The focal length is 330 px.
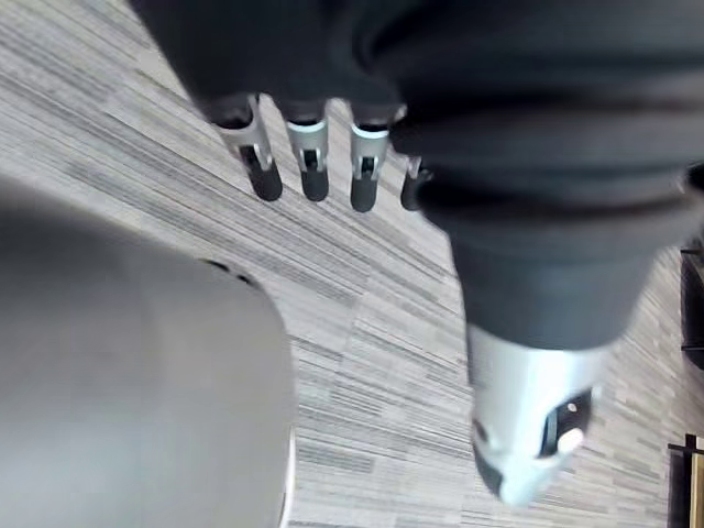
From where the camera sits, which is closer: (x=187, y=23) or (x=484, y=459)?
(x=187, y=23)

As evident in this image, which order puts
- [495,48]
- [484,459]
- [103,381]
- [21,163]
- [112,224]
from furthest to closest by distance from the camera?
[21,163] → [484,459] → [112,224] → [103,381] → [495,48]

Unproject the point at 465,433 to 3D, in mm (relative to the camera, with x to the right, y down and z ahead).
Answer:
(281, 430, 899)

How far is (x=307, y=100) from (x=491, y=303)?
8.9cm

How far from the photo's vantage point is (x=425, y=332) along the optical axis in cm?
85.5

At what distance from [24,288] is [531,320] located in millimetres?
138

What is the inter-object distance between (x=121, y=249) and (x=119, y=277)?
1.2 centimetres

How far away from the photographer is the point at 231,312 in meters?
0.118

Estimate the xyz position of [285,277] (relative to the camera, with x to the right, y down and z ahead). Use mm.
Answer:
(-149, 7, 653)

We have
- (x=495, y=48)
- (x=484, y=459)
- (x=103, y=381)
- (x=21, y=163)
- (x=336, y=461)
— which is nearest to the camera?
(x=495, y=48)

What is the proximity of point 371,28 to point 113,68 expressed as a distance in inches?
26.12

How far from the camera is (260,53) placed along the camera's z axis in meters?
0.090

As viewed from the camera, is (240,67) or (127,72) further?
(127,72)

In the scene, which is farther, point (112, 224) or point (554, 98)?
point (112, 224)

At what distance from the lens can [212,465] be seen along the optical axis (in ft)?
0.316

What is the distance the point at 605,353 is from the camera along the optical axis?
111 millimetres

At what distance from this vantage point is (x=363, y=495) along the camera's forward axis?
2.292ft

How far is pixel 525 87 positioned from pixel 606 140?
21 millimetres

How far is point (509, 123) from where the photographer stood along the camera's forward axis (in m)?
0.073

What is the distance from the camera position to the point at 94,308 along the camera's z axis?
0.295ft

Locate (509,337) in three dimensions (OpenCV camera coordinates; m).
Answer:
(0.048, 0.020, 0.108)

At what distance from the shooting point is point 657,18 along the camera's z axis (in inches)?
2.48

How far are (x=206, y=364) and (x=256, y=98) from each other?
99 mm
